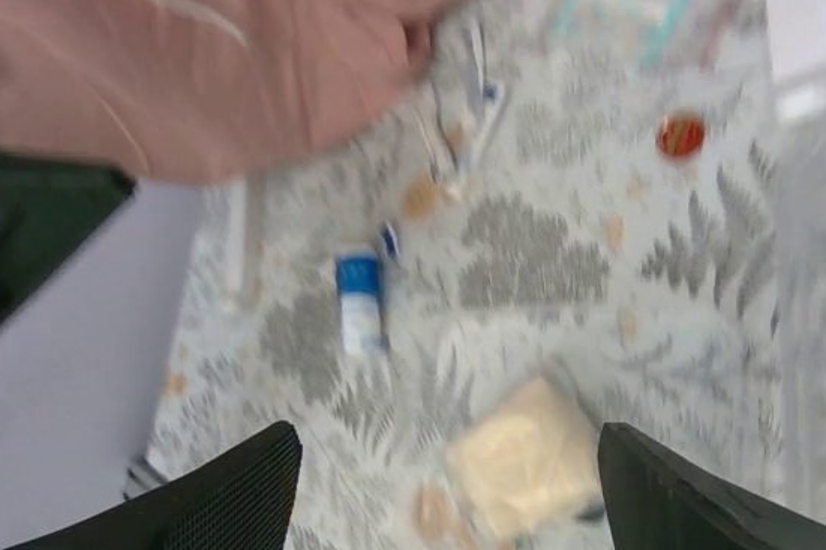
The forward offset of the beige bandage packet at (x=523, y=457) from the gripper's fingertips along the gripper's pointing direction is 10.7 cm.
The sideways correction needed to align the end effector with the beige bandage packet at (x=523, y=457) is 4.0 cm to the right.
